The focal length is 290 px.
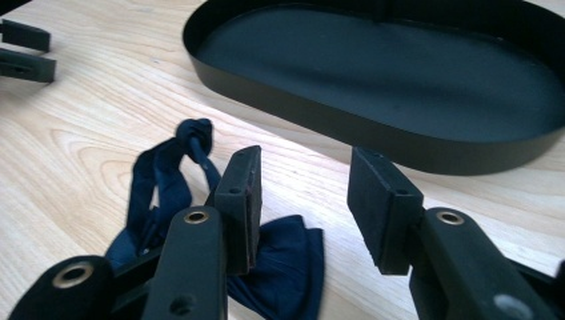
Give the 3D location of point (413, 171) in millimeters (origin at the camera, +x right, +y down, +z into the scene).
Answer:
(77, 7, 169)

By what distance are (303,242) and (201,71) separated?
15.7cm

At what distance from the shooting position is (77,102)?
261 millimetres

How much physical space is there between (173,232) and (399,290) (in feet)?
0.372

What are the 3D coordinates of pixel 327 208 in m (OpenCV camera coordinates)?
(0.025, 0.027, 0.163)

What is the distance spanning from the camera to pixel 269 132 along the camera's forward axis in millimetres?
204

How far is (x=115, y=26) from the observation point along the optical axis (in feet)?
1.141

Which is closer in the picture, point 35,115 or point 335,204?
point 335,204

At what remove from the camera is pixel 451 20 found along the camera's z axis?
235mm

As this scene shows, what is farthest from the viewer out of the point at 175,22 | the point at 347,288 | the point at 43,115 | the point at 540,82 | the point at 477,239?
the point at 175,22

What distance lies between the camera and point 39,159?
222 millimetres

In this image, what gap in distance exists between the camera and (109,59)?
29.9 cm

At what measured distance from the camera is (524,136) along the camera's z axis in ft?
0.559

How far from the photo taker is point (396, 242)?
7.6 cm

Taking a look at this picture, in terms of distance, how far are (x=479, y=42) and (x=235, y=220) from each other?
252mm

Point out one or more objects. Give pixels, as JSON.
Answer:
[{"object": "bow tie", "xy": [164, 180]}]

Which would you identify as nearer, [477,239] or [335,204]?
[477,239]

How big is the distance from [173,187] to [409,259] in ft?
0.389
